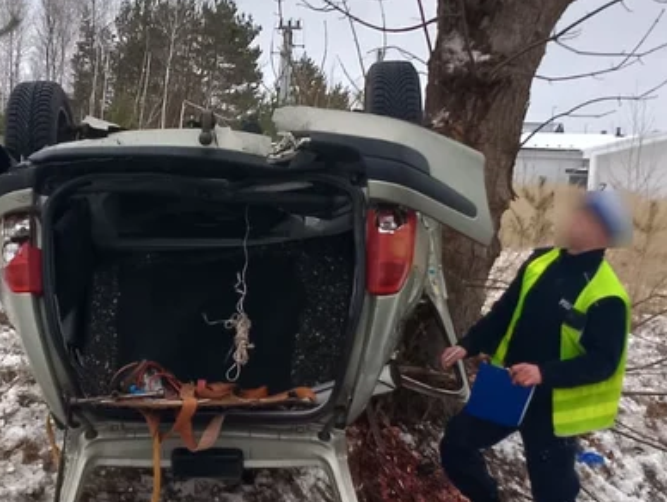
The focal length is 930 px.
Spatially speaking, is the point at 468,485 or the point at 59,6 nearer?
the point at 468,485

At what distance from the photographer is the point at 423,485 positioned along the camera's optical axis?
443 centimetres

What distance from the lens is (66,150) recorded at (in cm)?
269

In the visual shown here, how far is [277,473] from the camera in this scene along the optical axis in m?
4.04

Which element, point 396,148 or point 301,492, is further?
point 301,492

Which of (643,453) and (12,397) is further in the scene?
(643,453)

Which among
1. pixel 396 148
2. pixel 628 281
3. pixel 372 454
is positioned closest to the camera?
pixel 396 148

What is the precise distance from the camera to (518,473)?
483cm

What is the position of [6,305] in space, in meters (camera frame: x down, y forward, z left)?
(0.18, 2.95, 1.09)

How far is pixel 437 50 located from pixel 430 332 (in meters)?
1.41

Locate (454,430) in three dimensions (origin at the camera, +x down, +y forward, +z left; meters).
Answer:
(0.73, 3.90, -0.48)

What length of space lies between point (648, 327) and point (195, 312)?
459 centimetres

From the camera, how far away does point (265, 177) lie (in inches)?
116

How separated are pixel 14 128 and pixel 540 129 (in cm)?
261

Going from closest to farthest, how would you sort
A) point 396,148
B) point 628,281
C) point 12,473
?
point 396,148
point 12,473
point 628,281

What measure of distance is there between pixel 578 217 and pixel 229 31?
80.3 feet

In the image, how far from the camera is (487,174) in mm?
4831

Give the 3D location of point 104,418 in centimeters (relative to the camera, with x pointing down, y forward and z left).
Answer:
(58, 313, 80)

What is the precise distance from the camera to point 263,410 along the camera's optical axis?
3.16m

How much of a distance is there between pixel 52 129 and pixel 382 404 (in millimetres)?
2094

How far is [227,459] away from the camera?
312 centimetres

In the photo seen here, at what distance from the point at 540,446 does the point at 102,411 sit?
1707 mm

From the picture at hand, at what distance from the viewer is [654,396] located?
615 cm
